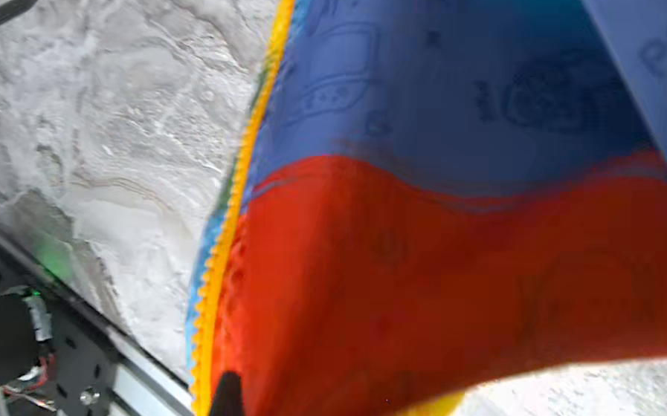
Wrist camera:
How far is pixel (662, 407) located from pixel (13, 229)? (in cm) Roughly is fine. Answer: 46cm
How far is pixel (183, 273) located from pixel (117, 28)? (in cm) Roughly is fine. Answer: 17cm
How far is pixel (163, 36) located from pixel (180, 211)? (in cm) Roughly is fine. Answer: 11cm
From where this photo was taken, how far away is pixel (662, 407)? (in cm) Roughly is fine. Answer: 23cm
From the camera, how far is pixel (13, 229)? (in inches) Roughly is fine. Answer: 17in
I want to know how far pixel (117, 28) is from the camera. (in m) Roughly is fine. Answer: 0.33m
